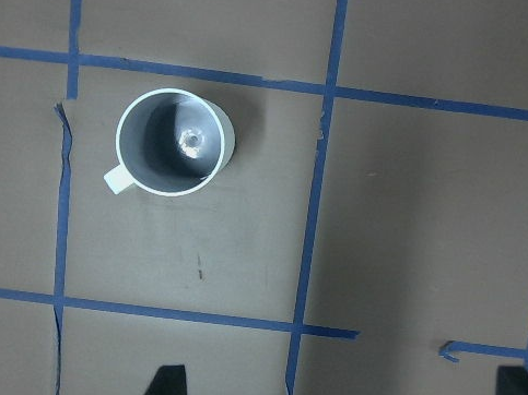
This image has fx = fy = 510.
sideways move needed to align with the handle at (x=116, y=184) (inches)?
7.2 in to the left
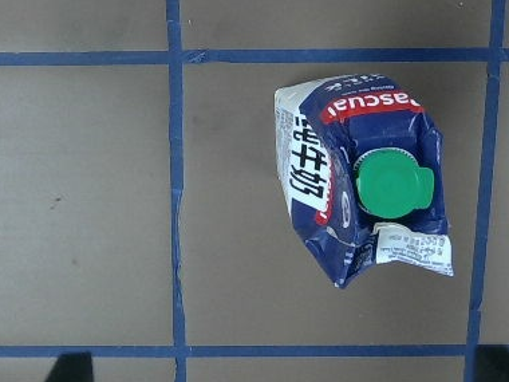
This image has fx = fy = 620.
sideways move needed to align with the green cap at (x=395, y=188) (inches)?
2.4 in to the right
